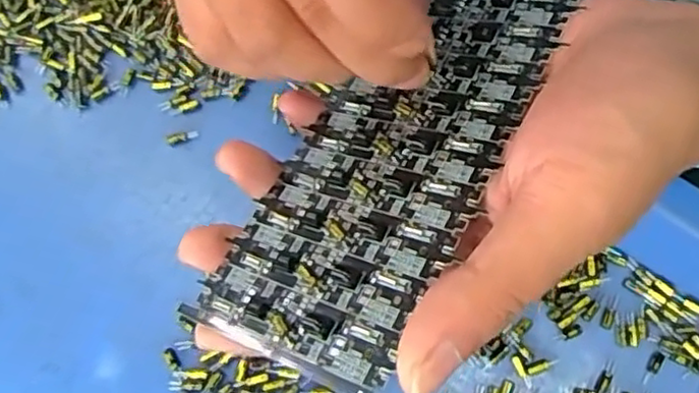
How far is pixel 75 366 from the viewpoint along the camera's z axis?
27.2 centimetres

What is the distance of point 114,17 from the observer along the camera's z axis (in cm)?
30.5

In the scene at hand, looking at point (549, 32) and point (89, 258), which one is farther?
point (89, 258)

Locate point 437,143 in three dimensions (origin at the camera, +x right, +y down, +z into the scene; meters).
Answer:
(0.027, -0.017, 0.214)

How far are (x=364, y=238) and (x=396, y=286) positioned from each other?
21 mm

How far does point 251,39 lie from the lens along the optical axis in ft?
0.615

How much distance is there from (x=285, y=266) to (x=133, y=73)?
134mm

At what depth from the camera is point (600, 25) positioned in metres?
0.205

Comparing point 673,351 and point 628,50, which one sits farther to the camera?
point 673,351

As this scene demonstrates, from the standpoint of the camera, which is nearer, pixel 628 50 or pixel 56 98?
pixel 628 50

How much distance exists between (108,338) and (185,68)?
4.44 inches

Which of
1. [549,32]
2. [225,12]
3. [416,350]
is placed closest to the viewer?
[416,350]

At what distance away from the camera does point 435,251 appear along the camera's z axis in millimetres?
192

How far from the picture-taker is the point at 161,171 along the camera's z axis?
0.291 meters

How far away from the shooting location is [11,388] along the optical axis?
0.893 ft

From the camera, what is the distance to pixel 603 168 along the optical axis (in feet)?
0.558

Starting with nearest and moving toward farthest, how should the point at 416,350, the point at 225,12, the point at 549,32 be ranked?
the point at 416,350 < the point at 225,12 < the point at 549,32

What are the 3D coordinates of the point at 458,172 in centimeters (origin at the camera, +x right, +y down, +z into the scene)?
(3.3, -0.7, 20.4)

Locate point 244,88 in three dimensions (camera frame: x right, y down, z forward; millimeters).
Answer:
(-44, -46, 297)

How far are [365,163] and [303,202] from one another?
24mm

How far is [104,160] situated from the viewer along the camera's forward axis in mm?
294

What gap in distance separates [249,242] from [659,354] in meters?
0.162
